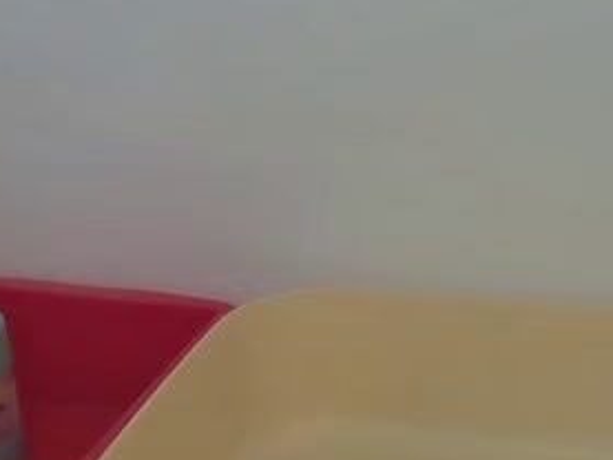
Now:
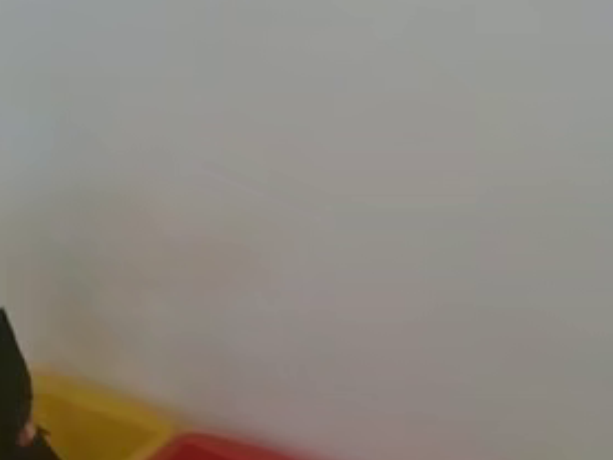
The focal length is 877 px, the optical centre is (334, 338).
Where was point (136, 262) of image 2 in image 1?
out of view
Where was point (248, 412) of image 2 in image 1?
[3, 255]
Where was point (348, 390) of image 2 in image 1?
[113, 204]
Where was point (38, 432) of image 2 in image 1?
out of view
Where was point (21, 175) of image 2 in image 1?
out of view
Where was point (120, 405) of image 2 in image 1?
out of view
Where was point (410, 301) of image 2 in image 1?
[175, 91]
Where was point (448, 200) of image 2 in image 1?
out of view
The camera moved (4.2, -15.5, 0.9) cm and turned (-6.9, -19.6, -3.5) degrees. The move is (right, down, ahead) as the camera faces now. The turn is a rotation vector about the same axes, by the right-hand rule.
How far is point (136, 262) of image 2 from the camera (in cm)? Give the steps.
Same point in image 1: out of view, so can't triangulate
Depth ~ 48.9 cm
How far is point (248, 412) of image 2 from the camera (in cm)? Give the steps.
Same point in image 1: (3, 255)
Lens distortion: small
With the camera's turn undone = (3, 255) rotated by (6.9, 19.6, 3.5) degrees = (323, 144)
Parallax in y = 144 - 412 = -268 px
Pixels from centre = 144 - 338 = -194 px
Depth = (focal length * move down - pixels from centre * move ahead) / parallax = (877 * (-15.5) - (-194) * 0.9) / (-268) = (-13593.5 - (-174.6)) / (-268) = -13418.9 / (-268) = 50.1 cm
